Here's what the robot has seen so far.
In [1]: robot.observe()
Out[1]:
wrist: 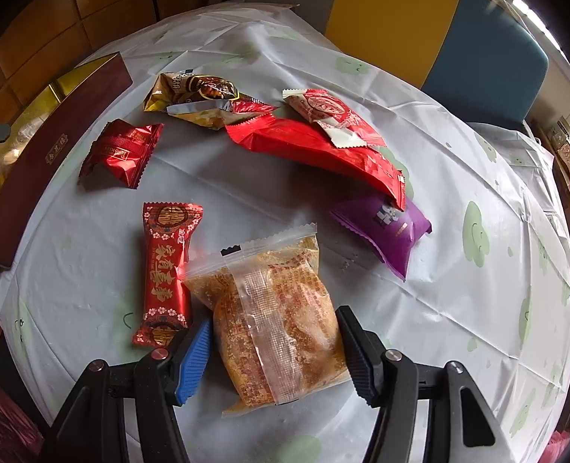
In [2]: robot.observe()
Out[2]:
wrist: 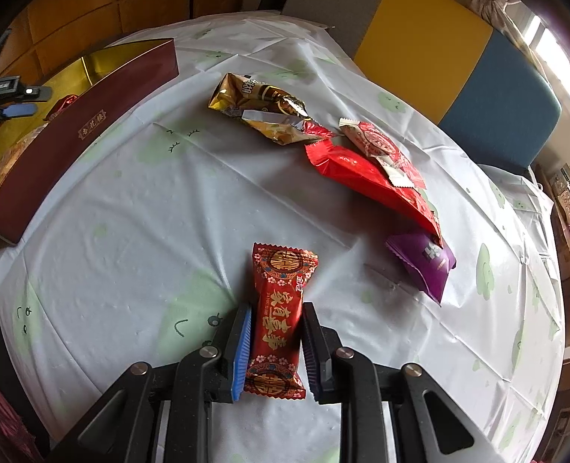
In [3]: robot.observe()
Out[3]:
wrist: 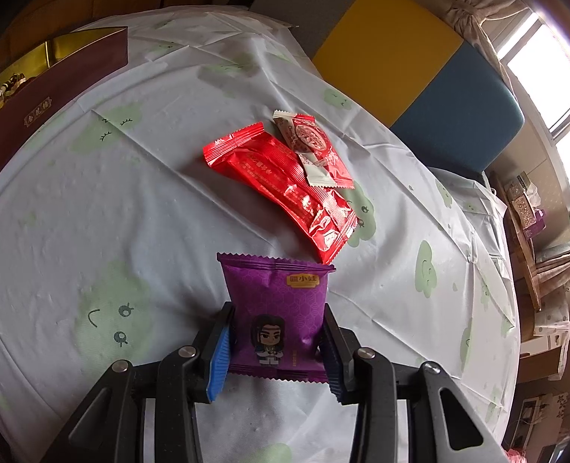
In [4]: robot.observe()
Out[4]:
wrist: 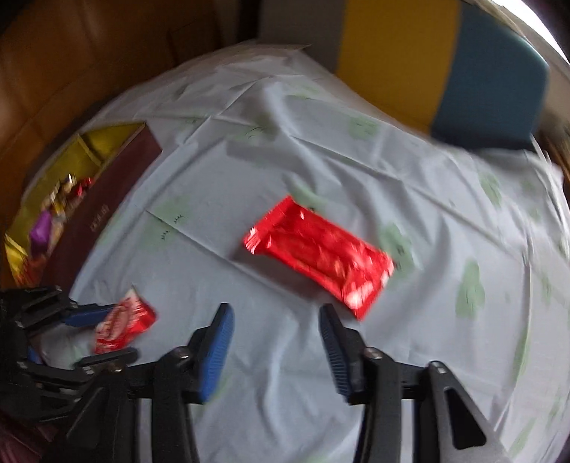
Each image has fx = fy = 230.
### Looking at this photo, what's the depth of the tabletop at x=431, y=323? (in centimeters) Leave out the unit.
15.6

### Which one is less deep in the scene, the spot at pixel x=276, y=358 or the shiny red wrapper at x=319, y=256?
spot at pixel x=276, y=358

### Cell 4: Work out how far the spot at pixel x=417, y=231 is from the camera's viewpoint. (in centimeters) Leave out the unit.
20.2

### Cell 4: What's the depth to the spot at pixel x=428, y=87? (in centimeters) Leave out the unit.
53.5

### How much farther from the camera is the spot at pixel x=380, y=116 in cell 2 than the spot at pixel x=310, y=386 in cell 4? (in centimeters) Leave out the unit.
9.4

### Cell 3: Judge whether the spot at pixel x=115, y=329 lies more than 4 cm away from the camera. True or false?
True.

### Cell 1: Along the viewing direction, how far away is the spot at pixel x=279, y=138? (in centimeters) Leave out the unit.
13.1

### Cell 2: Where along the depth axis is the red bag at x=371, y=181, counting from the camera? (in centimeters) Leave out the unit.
14.1

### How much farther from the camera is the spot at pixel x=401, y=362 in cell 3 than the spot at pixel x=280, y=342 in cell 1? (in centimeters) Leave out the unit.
5.5

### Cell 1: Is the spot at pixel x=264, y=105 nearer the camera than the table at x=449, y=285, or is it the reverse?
table at x=449, y=285

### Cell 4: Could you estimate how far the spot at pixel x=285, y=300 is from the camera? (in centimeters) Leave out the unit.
17.3

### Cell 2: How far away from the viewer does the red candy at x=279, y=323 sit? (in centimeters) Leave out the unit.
10.2

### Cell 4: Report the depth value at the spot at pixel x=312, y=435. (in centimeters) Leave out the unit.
11.6

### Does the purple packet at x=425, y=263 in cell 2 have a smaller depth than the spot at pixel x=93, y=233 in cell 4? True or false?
True.

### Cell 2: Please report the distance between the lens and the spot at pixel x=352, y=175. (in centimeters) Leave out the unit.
14.3

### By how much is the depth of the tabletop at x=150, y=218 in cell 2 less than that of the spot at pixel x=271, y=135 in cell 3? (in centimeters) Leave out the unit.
5.9

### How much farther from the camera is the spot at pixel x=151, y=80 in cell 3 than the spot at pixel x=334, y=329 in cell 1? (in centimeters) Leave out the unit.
7.4

